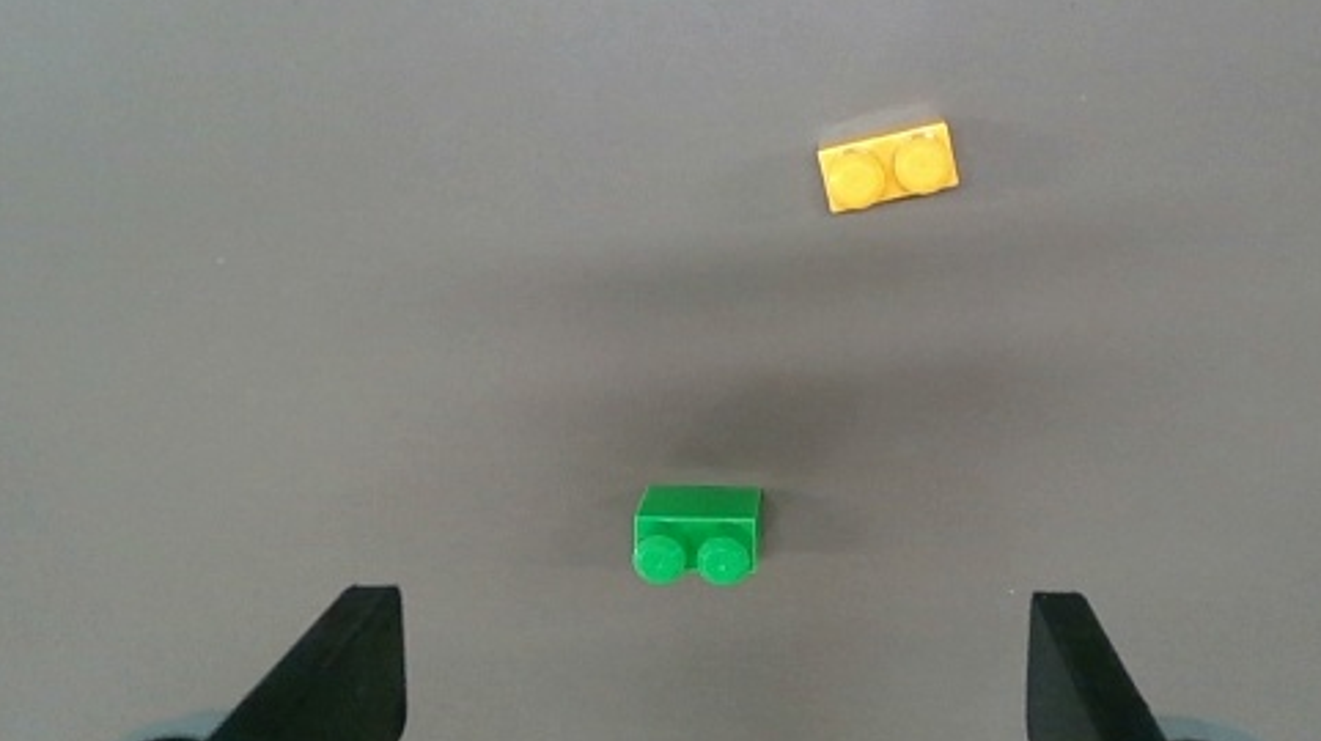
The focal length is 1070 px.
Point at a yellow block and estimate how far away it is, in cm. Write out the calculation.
Position in the image: (904, 163)
Edges: (825, 182), (951, 153)
Apparent span = √((951 - 825)² + (182 - 153)²) = 129 px
True span ≈ 6.0 cm
Depth = focal length · true span / apparent span = 1070 · 6.0 / 129 = 49.8 cm
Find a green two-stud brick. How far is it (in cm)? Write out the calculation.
Position in the image: (704, 531)
Edges: (636, 533), (760, 537)
Apparent span = √((760 - 636)² + (537 - 533)²) = 124 px
True span ≈ 6.2 cm
Depth = focal length · true span / apparent span = 1070 · 6.2 / 124 = 53.5 cm
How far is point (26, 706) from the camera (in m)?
0.607
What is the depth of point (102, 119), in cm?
54.3
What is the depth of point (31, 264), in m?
0.558
